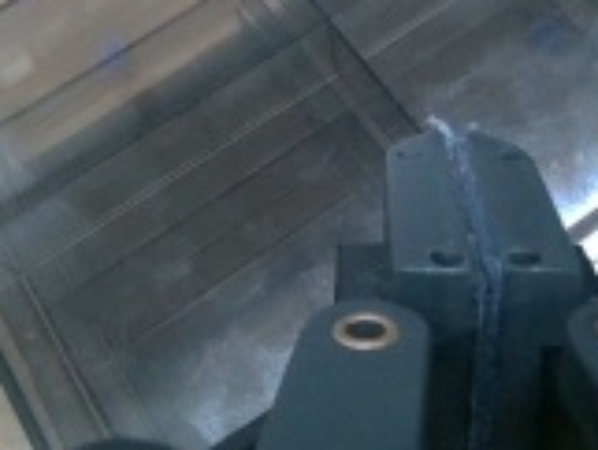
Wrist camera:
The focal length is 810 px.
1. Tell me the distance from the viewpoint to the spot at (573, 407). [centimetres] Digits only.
7.0
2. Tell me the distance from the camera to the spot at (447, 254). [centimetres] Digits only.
8.2
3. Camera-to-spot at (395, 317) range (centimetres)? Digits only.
7.4
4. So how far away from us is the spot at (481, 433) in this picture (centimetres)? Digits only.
8.3
